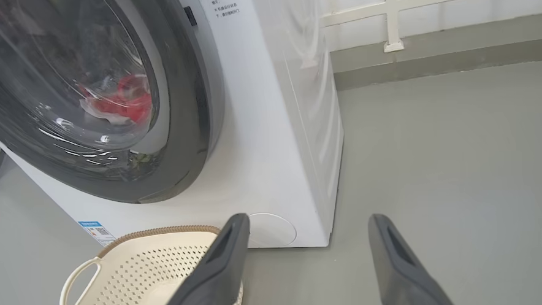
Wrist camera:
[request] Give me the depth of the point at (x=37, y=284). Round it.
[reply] The distance between the camera and the point at (x=37, y=284) comes out to 77 centimeters.
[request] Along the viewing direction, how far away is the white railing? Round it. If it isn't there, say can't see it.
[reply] The depth of the white railing is 96 centimeters.
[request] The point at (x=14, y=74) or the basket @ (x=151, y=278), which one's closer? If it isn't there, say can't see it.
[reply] Measured from the camera, the closer of the basket @ (x=151, y=278) and the point at (x=14, y=74) is the point at (x=14, y=74).
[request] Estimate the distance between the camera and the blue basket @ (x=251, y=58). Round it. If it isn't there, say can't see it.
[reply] can't see it
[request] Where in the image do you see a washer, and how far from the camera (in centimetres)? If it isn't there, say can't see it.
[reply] (x=274, y=155), 44 centimeters
